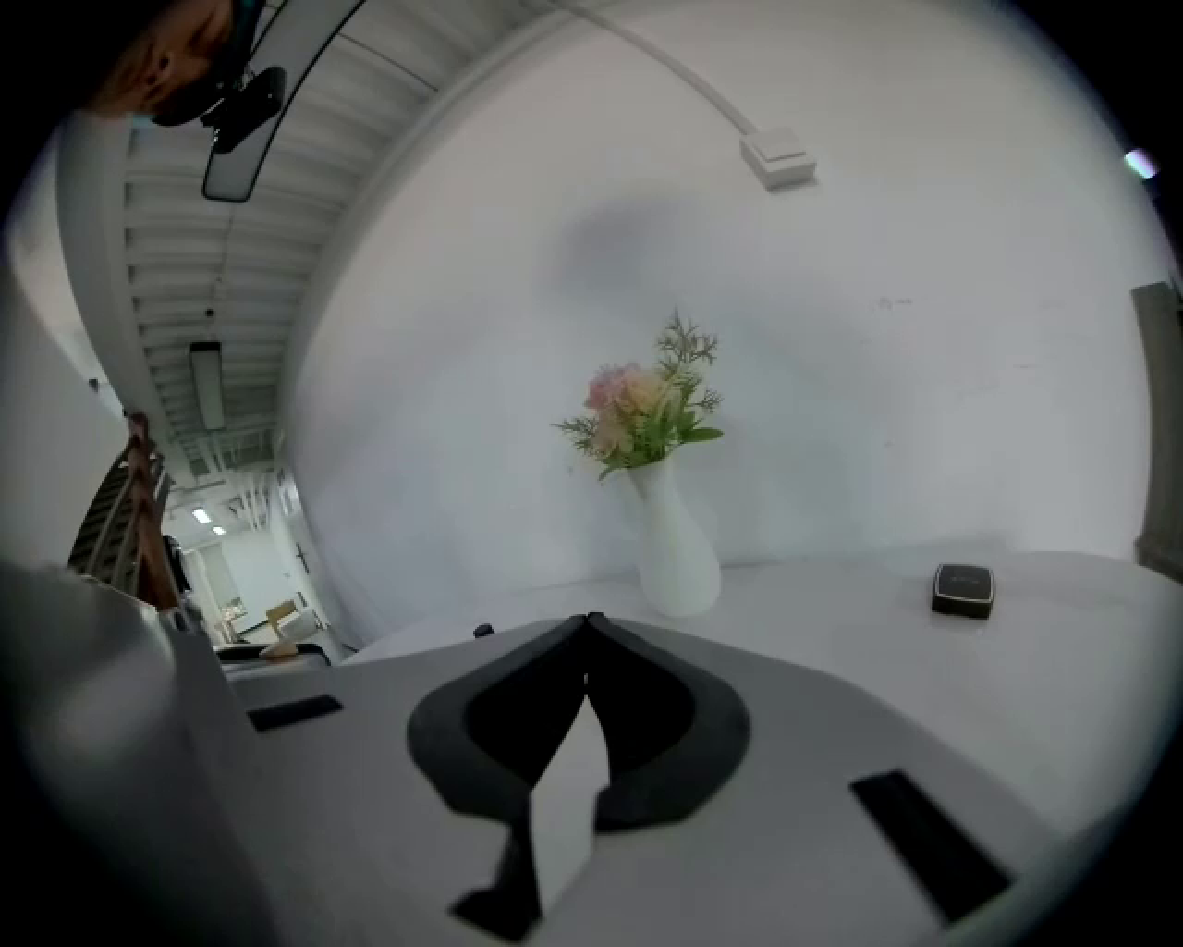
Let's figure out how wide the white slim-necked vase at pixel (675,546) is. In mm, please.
81 millimeters.
